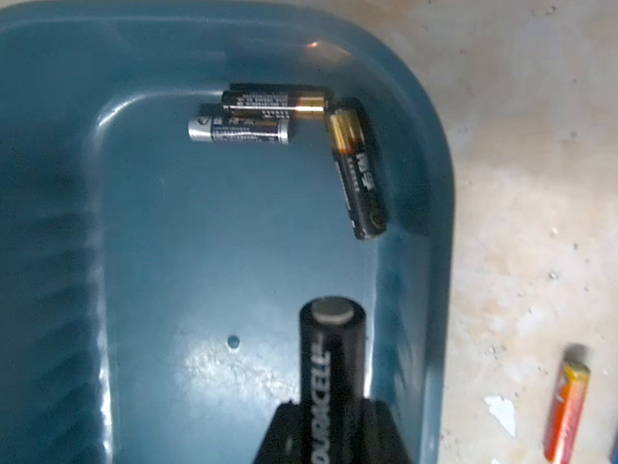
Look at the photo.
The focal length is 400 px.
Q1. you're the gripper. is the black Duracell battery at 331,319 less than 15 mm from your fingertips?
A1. No

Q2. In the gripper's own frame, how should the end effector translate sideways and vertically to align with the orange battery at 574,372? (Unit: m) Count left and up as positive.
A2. (-0.108, -0.048)

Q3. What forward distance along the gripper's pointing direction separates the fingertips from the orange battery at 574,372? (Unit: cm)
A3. 5.9

